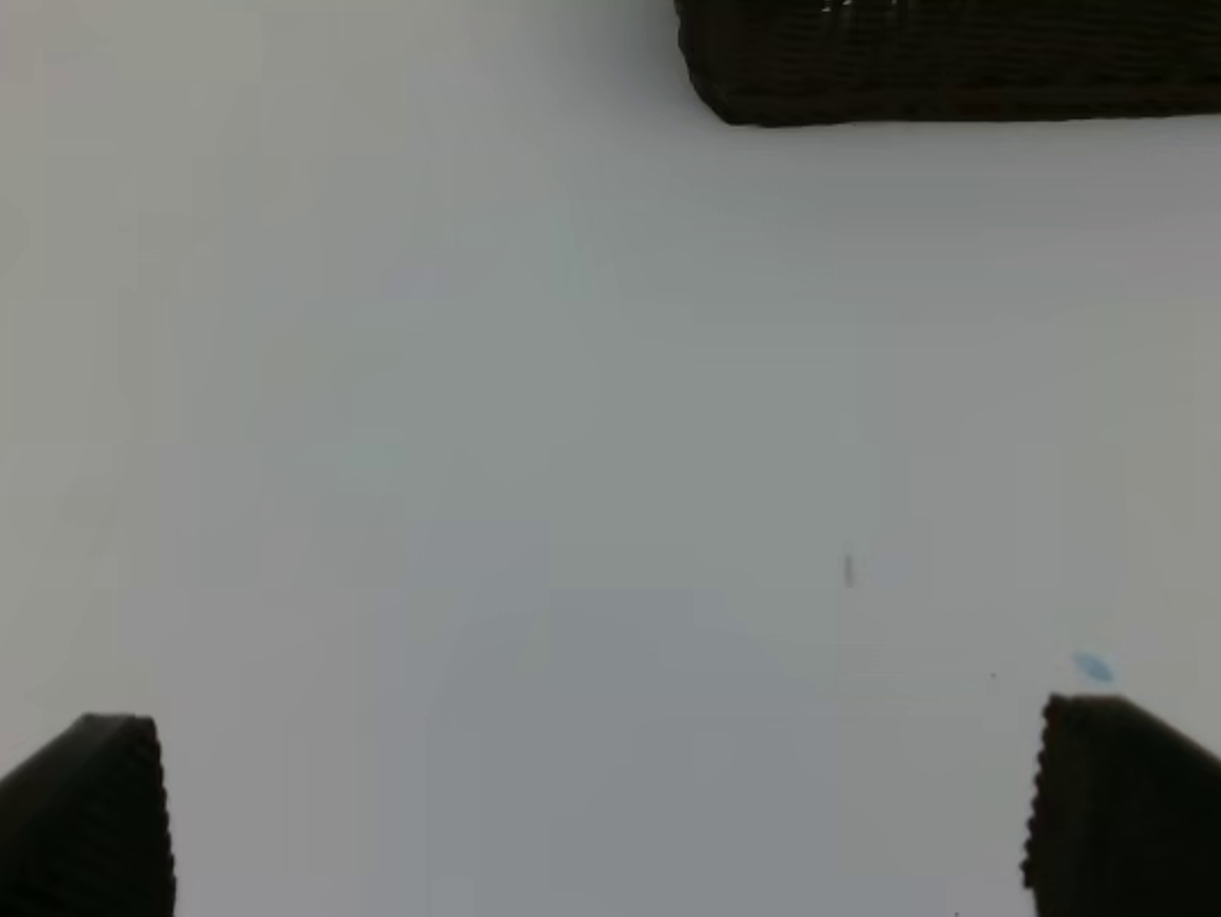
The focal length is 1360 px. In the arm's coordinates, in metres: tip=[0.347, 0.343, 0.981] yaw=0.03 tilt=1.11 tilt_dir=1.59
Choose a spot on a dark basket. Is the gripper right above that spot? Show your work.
Dark basket: pixel (958, 25)
Spot straight below the gripper: below the image
Offset right in the image ≈ 0.141 m
Offset up in the image ≈ 0.351 m
Image right, in the arm's axes = (cos(yaw), sin(yaw)) = (cos(0.03), sin(0.03)) = (1.000, 0.030)
Image up, in the arm's axes = (-sin(yaw), cos(yaw)) = (-0.030, 1.000)
Move = offset right × image right + offset up × image up = 0.141 × (1.000, 0.030) + 0.351 × (-0.030, 1.000) = (0.130, 0.355) m
Goal = tip + move = (0.347, 0.343) + (0.130, 0.355) = (0.477, 0.698) m
Length of the move = √(0.130² + 0.355²) = 0.378 m
Lined up (within 0.02 m)? 0.378 ≥ 0.02, so no
